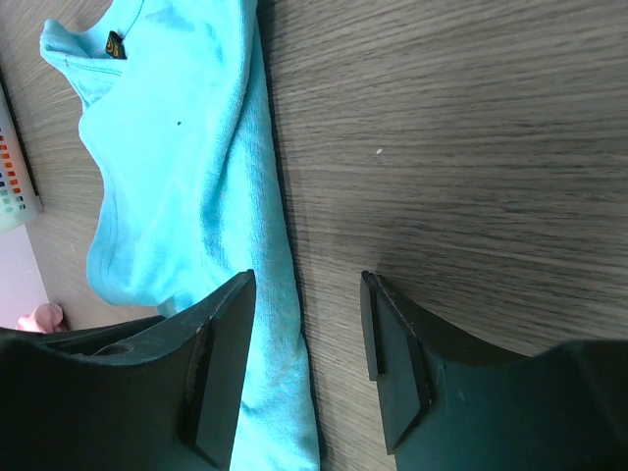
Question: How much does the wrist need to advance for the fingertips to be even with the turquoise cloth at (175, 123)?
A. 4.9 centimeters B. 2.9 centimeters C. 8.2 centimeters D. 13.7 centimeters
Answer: C

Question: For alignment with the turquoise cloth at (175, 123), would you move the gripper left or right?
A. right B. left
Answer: B

